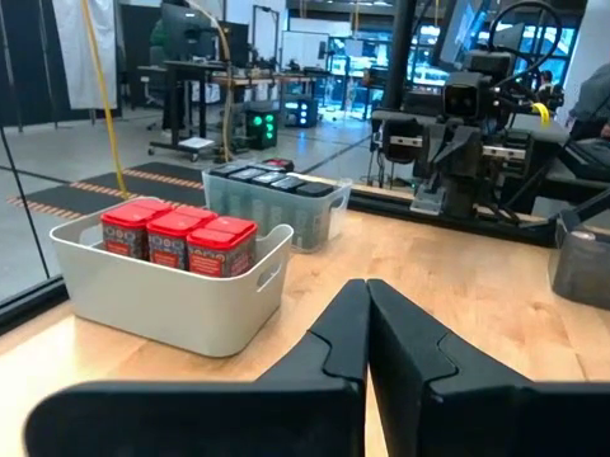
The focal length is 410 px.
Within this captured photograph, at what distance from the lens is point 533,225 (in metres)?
0.65

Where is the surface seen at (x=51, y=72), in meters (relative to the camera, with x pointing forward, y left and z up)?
(4.927, 2.954, 1.817)

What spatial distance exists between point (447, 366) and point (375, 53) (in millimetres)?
5362

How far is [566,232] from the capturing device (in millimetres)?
483

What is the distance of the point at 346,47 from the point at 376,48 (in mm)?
365

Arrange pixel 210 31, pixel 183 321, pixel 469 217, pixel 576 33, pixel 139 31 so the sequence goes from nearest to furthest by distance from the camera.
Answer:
1. pixel 183 321
2. pixel 469 217
3. pixel 210 31
4. pixel 576 33
5. pixel 139 31

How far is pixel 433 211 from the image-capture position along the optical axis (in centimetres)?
70.1

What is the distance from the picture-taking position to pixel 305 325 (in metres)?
0.40

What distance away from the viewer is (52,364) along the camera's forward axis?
1.079ft

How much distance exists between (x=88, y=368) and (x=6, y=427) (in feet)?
0.20

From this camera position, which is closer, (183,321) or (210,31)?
(183,321)

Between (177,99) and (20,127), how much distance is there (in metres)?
2.08

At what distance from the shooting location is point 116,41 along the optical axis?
5403mm

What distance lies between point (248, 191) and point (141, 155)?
13.465ft

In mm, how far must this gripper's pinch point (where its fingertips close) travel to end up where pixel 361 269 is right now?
419

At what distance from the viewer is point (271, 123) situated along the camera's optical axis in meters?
4.69

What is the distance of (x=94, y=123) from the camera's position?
5642mm

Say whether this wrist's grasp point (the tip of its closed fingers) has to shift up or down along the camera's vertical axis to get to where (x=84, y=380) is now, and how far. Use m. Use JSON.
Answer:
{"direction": "down", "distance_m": 0.095}

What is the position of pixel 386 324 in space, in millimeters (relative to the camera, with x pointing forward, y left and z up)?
(79, -16, -19)

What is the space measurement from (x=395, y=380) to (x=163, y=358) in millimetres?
311

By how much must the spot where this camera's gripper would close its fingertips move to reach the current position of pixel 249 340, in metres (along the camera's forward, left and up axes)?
(0.264, 0.065, -0.081)

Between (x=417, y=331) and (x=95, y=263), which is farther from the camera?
(x=95, y=263)

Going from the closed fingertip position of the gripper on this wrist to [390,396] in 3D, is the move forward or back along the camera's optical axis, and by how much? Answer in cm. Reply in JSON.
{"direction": "back", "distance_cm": 3.1}

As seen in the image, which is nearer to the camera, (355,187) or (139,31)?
(355,187)

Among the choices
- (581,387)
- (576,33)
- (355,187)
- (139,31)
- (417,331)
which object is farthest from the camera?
(139,31)

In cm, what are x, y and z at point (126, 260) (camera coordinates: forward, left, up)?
(33.0, 14.0, -2.6)

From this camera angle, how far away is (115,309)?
35.9 cm
